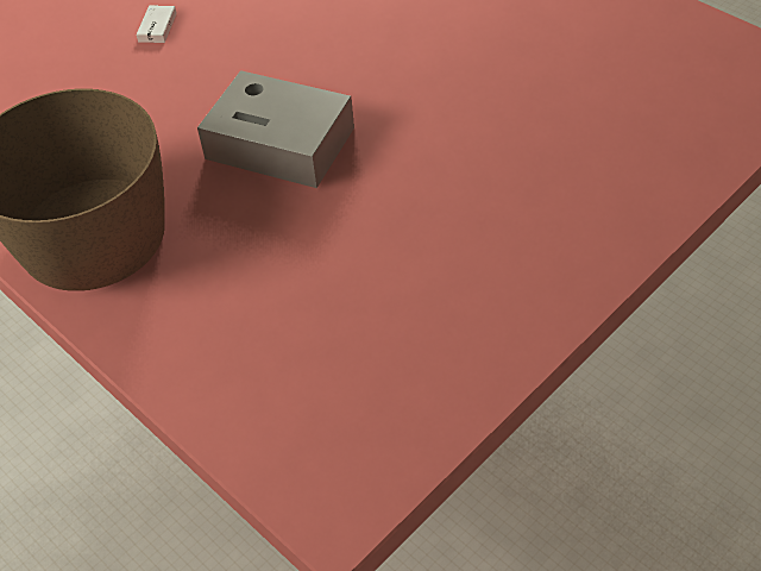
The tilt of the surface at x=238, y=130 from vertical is 89°.
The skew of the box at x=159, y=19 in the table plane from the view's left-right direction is 83°.
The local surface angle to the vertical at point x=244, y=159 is 0°.
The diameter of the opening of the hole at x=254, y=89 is 0.018 m.
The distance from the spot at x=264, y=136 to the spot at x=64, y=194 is 0.194 m.
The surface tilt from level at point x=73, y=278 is 79°.
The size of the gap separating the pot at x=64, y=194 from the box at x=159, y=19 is 0.207 m.
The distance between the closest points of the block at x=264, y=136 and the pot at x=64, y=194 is 0.057 m.
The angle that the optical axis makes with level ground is 50°.
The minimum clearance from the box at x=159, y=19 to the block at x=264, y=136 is 0.140 m.
